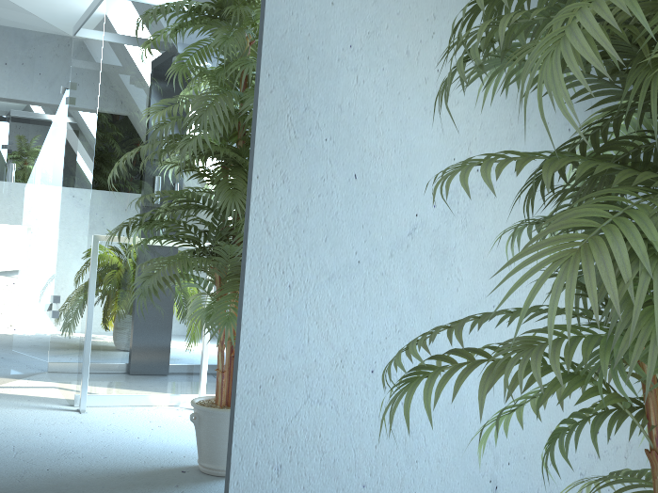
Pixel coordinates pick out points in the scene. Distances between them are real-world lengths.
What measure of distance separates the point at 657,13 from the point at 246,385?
1350 millimetres

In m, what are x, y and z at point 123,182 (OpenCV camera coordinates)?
(-0.49, -0.15, 1.95)

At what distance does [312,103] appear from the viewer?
2140 mm

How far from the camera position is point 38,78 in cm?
185

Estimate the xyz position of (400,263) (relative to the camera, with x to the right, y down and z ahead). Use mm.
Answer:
(192, 47, 2270)

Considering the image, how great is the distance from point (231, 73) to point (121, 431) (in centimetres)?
91

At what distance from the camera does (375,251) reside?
2235mm

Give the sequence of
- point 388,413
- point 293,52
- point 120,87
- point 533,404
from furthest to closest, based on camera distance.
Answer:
point 388,413 > point 293,52 > point 120,87 > point 533,404

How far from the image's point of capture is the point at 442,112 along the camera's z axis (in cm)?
231

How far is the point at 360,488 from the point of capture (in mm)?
2238

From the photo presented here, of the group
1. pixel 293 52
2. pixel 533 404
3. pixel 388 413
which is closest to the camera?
pixel 533 404

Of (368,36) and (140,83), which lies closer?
(140,83)

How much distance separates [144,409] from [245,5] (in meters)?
1.03

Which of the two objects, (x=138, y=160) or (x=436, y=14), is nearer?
(x=138, y=160)

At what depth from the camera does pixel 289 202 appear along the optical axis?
2120mm

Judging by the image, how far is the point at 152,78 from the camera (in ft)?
6.46

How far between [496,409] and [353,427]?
461mm

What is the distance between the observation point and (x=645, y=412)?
1.32 metres

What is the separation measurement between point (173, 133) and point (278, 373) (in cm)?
66

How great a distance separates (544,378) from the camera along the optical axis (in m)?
2.50

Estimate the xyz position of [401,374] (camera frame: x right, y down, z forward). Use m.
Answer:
(0.20, 0.35, 2.28)

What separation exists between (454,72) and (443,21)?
93 cm

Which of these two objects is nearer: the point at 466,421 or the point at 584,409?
the point at 584,409
